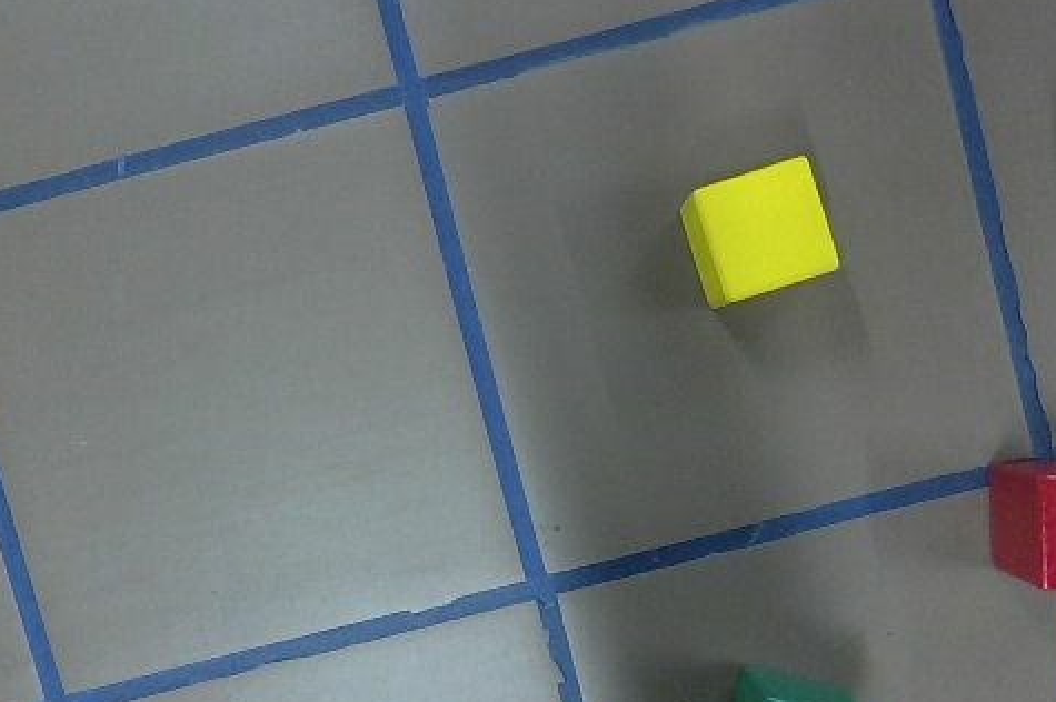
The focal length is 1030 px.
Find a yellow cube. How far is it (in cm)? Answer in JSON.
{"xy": [759, 225], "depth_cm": 42.4}
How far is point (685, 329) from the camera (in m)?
0.476
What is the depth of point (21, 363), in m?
0.483
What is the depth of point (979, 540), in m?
0.479
